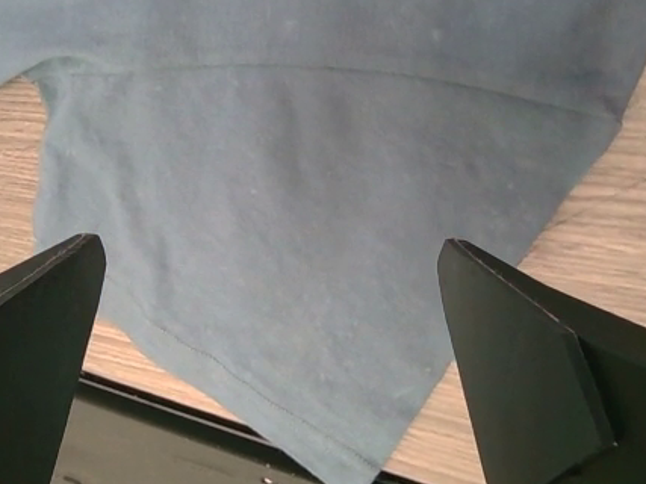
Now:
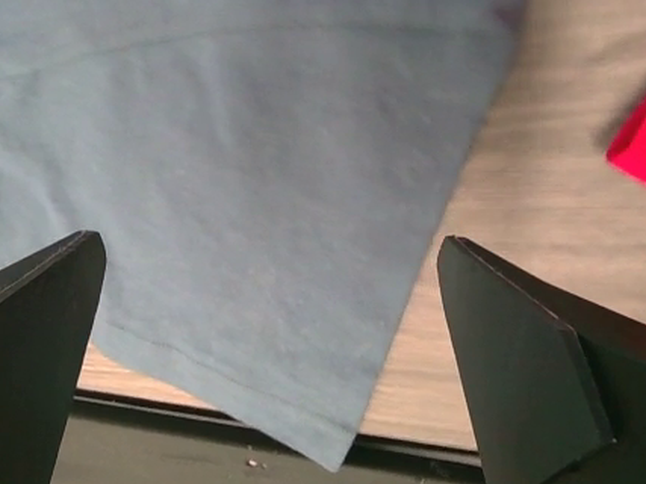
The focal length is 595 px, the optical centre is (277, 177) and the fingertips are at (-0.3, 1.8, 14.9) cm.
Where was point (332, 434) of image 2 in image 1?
[356, 467]
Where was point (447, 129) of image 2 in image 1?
[529, 197]
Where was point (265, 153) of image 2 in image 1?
[343, 188]
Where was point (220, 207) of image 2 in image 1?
[286, 232]
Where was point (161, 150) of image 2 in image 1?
[239, 167]
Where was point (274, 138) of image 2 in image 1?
[355, 176]
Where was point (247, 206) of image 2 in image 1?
[314, 235]
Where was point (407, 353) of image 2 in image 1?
[446, 401]
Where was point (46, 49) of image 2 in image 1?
[145, 53]
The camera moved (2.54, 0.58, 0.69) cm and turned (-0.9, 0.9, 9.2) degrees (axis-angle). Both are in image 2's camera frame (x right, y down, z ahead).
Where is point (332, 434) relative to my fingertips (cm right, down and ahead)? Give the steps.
Same point in image 1: (356, 467)
Lens distortion: small
Corrected for the turn = (356, 467) rotated by (0.9, -0.9, -9.2) degrees = (390, 439)
Shift in x = 390 − 332 = 58 px
Pixels from centre = 390 − 277 = 113 px
Depth = (focal length × move right − pixels from centre × move ahead) / shift = (595 × 2.54 − 113 × 0.69) / 58 = (1511.3 − 77.97) / 58 = 1433.33 / 58 = 24.7 cm
Right of the camera = (x − centre x) × depth / focal length = (332 − 277) × 24.7 / 595 = 2.3 cm
Down from the camera = (y − centre y) × depth / focal length = (434 − 177) × 24.7 / 595 = 10.7 cm
Offset = (right, down, depth) − fingertips = (2.3, 10.7, 24.7) − (-0.3, 1.8, 14.9) = (2.6, 8.9, 9.8) cm
Would the fingertips close on that exact spot? no
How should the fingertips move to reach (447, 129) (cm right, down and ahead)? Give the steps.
Same point in image 1: (529, 197)
Lens distortion: small
Corrected for the turn = (529, 197) rotated by (0.9, -0.9, -9.2) degrees = (517, 148)
Shift in x = 517 − 447 = 70 px
Pixels from centre = 517 − 277 = 240 px
Depth = (focal length × move right − pixels from centre × move ahead) / shift = (595 × 2.54 − 240 × 0.69) / 70 = (1511.3 − 165.6) / 70 = 1345.7 / 70 = 19.2 cm
Right of the camera = (x − centre x) × depth / focal length = (447 − 277) × 19.2 / 595 = 5.5 cm
Down from the camera = (y − centre y) × depth / focal length = (129 − 177) × 19.2 / 595 = -1.5 cm
Offset = (right, down, depth) − fingertips = (5.5, -1.5, 19.2) − (-0.3, 1.8, 14.9) = (5.8, -3.3, 4.3) cm
Would the fingertips close on that exact spot? no
